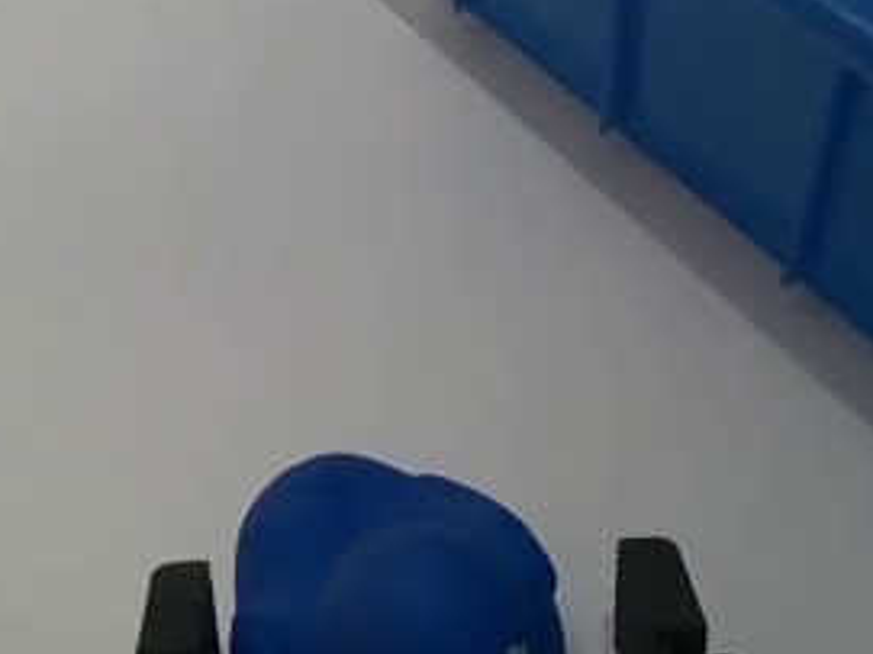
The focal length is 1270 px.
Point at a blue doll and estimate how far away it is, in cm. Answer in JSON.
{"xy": [391, 629], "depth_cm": 15.0}
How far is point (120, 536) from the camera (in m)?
0.212
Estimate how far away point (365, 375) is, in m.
0.224
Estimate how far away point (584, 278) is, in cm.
23.1
